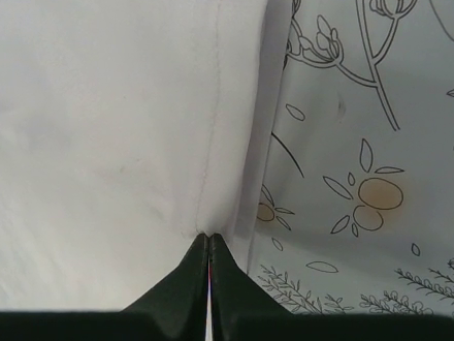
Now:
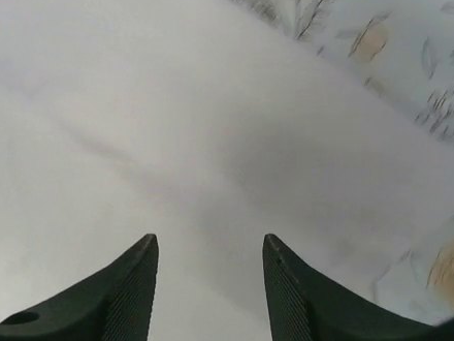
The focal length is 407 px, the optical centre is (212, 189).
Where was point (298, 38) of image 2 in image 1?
out of view
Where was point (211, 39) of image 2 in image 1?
out of view
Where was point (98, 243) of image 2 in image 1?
[47, 138]
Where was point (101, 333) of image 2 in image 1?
on the gripper
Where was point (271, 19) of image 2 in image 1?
out of view
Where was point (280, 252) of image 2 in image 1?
on the gripper
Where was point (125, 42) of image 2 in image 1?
out of view
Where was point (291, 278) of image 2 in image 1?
on the gripper
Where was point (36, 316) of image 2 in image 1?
on the gripper
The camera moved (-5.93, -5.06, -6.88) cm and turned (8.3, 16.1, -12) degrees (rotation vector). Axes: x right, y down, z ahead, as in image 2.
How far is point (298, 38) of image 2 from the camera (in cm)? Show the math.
Same point in image 1: out of view, so can't triangulate
Depth ~ 16.6 cm
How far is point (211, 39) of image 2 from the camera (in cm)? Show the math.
Same point in image 1: out of view, so can't triangulate
Depth ~ 17.8 cm
